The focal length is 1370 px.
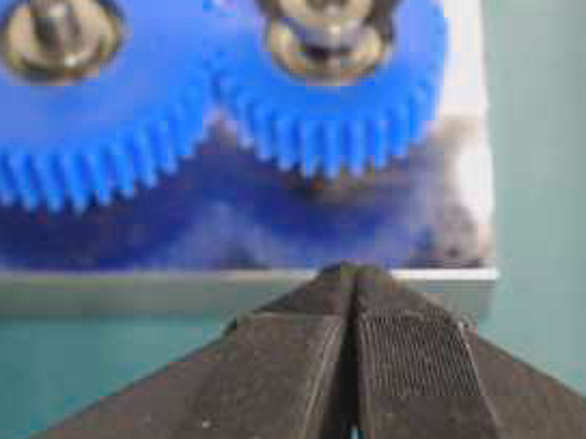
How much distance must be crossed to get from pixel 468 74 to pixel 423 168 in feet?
0.12

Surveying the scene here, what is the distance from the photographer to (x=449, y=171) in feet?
1.26

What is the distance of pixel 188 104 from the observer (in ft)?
1.14

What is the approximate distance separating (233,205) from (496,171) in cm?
8.0

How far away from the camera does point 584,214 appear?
396 mm

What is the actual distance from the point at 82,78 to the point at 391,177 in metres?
0.09

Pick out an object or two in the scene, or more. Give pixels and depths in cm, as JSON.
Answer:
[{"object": "large gear", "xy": [54, 54], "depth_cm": 34.8}]

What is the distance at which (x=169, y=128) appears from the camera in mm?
344

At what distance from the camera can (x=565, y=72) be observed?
424mm

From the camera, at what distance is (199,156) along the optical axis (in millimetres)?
394

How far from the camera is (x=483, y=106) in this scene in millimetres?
396

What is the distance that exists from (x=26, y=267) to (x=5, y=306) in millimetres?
16

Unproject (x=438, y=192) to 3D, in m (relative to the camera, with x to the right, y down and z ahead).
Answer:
(0.041, -0.008, 0.381)

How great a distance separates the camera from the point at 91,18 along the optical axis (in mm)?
355

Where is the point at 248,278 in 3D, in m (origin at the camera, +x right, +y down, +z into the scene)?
(-0.012, 0.016, 0.372)
